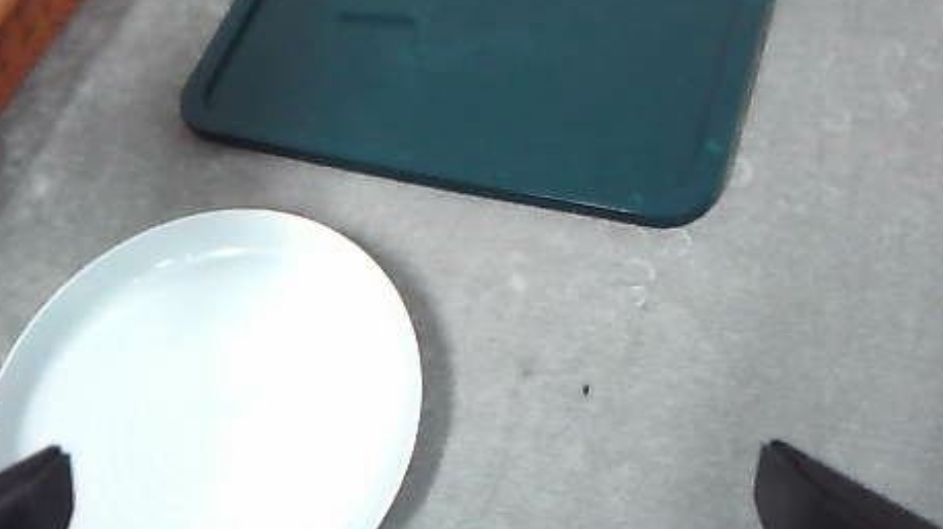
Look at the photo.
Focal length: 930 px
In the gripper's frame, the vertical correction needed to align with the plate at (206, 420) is 132 mm down.
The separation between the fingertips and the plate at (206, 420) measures 277 mm.
